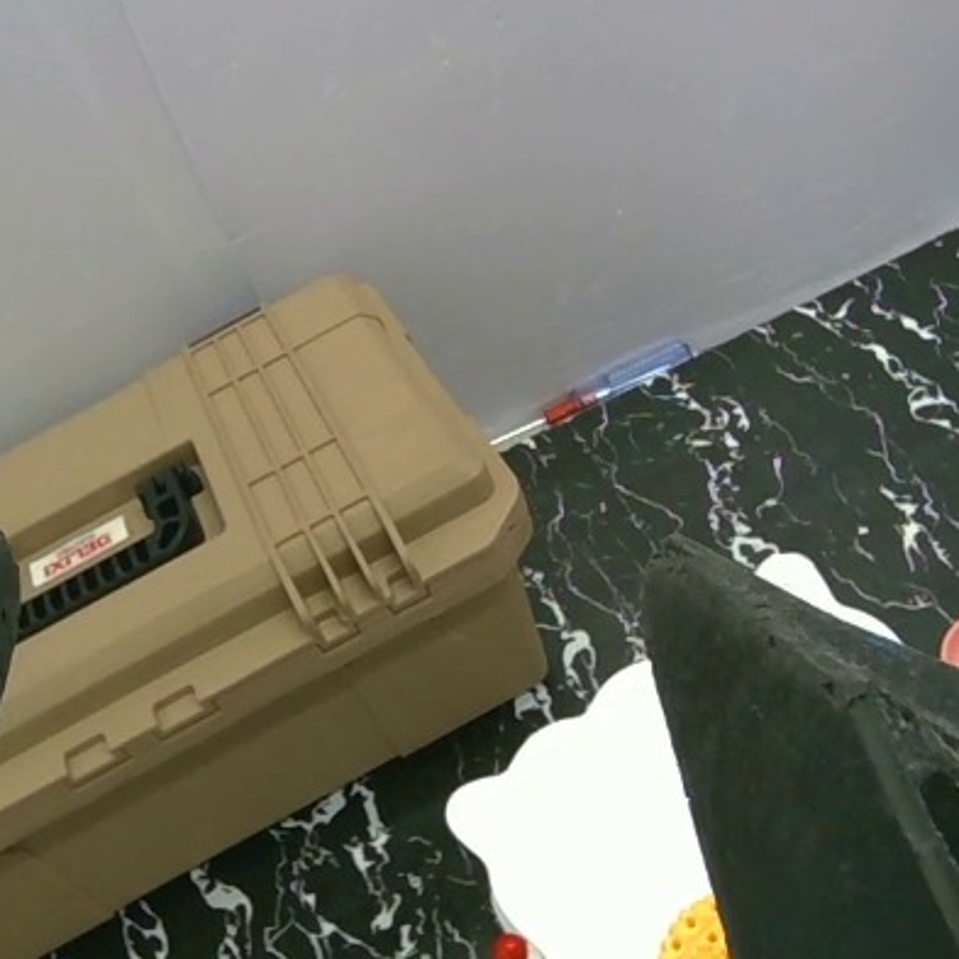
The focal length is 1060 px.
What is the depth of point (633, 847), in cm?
31.1
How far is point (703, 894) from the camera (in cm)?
29.9
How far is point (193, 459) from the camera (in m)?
0.588
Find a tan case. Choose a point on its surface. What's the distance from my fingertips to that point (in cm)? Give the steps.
Where the fingertips would meet: pixel (327, 548), depth ≈ 14.9 cm
Tan case: pixel (257, 535), depth ≈ 51.8 cm
Ahead = object depth - fingertip depth = 51.8 - 14.9 = 36.9 cm
Right of the fingertips ≈ -4.0 cm
Down from the fingertips ≈ 3.7 cm
Distance = √(ahead² + right² + down²) = √(36.9² + (-4.0)² + 3.7²) = 37.3 cm
